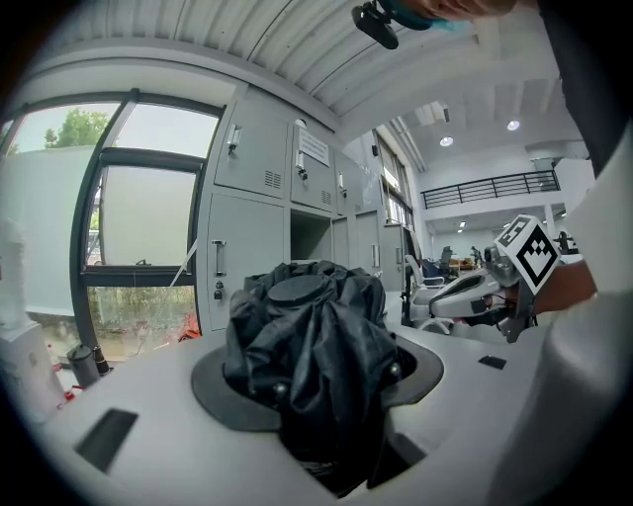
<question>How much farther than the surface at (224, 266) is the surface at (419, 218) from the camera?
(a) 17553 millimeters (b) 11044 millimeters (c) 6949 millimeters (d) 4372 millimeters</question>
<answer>(d) 4372 millimeters</answer>
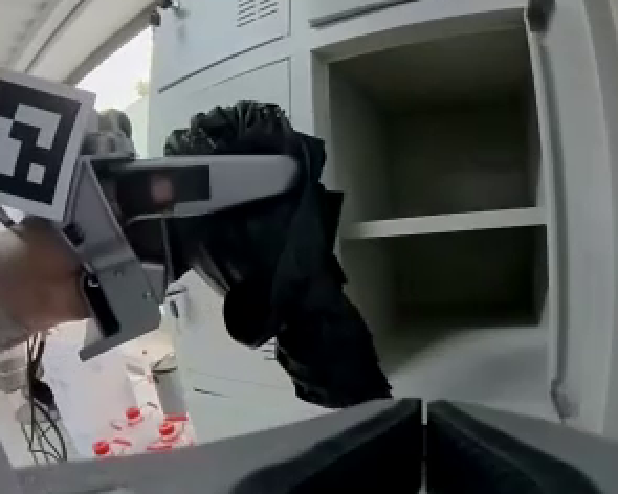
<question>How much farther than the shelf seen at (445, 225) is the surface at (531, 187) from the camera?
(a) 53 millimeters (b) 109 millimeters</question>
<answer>(b) 109 millimeters</answer>
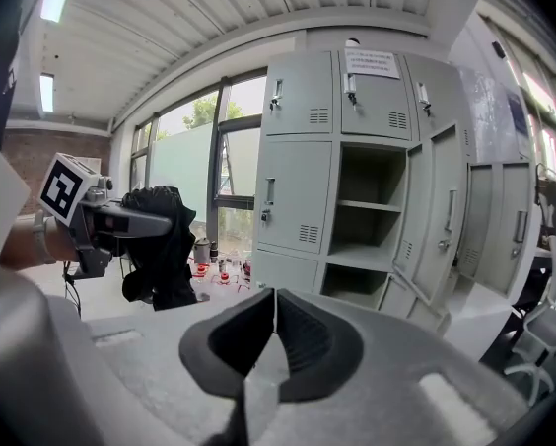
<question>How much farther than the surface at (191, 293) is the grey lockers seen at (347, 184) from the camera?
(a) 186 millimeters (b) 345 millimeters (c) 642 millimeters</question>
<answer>(c) 642 millimeters</answer>
